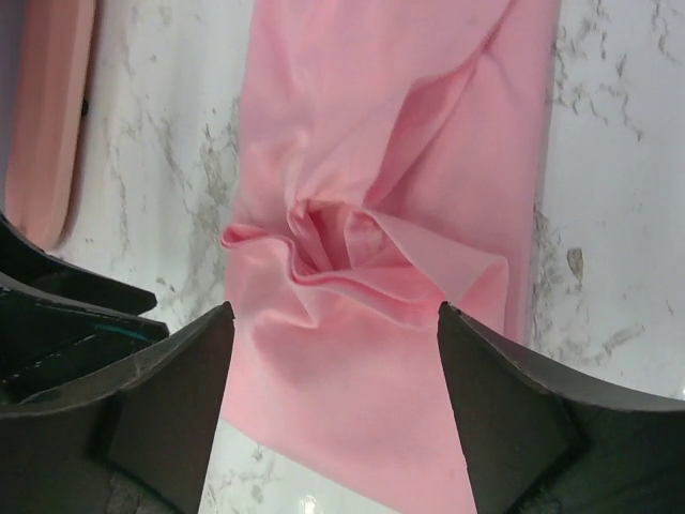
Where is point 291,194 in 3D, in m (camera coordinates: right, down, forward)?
(-0.031, -0.040, 0.263)

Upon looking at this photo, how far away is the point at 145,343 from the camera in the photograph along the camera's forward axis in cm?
24.3

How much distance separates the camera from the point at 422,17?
0.819 feet

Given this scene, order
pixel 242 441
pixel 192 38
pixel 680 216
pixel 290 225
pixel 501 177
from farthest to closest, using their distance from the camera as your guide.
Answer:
pixel 192 38 → pixel 242 441 → pixel 290 225 → pixel 501 177 → pixel 680 216

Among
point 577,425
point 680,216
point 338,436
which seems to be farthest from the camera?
point 338,436

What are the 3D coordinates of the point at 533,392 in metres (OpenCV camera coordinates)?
(0.036, 0.025, 0.078)

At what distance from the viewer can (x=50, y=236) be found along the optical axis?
52.1cm

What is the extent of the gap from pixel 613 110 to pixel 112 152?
480 millimetres

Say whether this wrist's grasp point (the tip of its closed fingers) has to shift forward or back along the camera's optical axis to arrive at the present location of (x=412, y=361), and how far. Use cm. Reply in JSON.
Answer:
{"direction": "forward", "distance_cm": 7.8}

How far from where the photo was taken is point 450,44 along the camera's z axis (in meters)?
0.239

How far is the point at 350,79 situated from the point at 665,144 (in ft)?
0.589

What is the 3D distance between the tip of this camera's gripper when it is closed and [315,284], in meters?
0.071

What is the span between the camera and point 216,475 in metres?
0.357

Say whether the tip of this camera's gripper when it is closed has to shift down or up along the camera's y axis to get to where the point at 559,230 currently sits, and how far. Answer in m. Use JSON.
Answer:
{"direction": "up", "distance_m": 0.034}

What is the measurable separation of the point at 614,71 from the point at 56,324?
0.997 ft

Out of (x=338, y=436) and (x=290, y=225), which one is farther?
(x=290, y=225)

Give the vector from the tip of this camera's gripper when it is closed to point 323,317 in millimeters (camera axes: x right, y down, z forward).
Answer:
(-8, 14, 97)

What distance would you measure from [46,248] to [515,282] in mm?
567

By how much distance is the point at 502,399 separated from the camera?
92mm

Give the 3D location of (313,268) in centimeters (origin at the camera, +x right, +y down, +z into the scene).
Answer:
(-1.8, 0.7, 26.9)

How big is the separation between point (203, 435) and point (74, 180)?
537 millimetres

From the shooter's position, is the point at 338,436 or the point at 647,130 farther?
the point at 338,436

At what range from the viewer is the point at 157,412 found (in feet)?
0.287

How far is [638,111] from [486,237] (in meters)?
0.086

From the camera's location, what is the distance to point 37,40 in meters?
0.538

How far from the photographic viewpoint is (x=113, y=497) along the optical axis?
7.2 cm

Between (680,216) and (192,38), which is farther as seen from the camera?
(192,38)
